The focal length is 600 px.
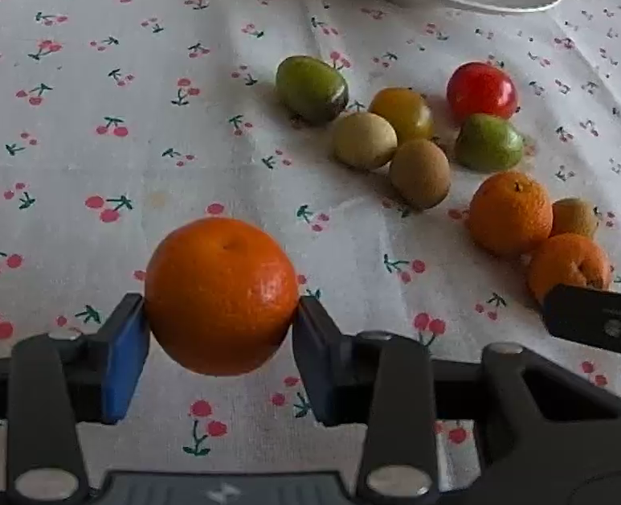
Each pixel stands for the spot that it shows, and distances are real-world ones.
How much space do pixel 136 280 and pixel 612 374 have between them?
19.3 cm

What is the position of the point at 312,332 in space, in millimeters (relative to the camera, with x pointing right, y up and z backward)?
(1, -17, -125)

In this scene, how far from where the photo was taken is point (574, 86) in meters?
0.36

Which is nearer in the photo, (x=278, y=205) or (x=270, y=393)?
(x=270, y=393)

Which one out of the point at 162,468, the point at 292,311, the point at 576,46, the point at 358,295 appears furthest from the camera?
the point at 576,46

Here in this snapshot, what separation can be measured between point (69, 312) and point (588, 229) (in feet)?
0.69

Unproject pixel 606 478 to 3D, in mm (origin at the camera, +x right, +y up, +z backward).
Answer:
(37, -28, -63)

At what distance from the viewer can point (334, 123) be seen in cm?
27.5

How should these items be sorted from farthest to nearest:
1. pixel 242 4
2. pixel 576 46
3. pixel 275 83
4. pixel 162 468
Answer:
pixel 576 46 → pixel 242 4 → pixel 275 83 → pixel 162 468

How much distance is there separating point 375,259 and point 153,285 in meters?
0.11

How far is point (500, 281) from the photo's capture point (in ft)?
0.78

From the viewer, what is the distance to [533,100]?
32.7 centimetres

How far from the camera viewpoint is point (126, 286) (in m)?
0.20

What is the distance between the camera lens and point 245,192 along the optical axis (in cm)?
23.5

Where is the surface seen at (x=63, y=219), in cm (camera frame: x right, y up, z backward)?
(-9.2, 1.1, -21.0)

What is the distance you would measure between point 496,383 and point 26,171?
0.20 metres

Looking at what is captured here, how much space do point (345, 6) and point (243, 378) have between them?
0.25 m

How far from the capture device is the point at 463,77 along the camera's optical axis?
28.7 centimetres

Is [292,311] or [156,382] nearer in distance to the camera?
[292,311]

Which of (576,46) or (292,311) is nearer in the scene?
(292,311)

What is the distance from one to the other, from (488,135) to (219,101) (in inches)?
4.95

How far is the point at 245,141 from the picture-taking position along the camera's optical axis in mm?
251

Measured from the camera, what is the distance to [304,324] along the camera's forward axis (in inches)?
5.21
